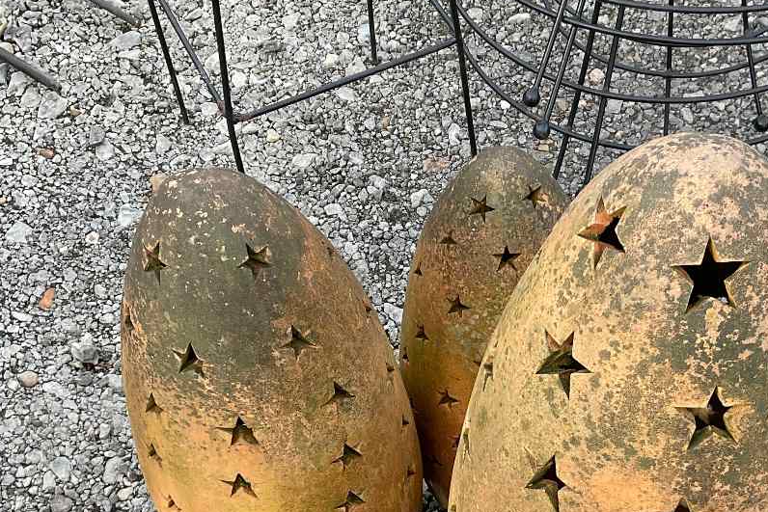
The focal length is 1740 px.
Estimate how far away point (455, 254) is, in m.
1.76
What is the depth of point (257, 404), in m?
1.59
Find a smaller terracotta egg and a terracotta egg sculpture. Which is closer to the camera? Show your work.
Smaller terracotta egg: at (467, 288), depth ≈ 176.7 cm
Terracotta egg sculpture: at (654, 468), depth ≈ 139.1 cm
Depths: 139.1 < 176.7
Closer: terracotta egg sculpture
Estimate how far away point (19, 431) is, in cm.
231.5
